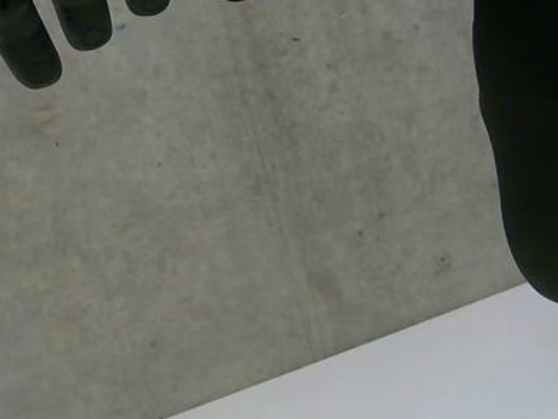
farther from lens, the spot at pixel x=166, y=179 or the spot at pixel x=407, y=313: the spot at pixel x=407, y=313
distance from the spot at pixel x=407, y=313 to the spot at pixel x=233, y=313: 25.4 centimetres
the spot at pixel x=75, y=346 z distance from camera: 68.9 centimetres
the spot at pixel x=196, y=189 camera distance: 71.3 centimetres
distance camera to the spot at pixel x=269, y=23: 72.0 centimetres
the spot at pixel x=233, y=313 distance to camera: 74.2 centimetres
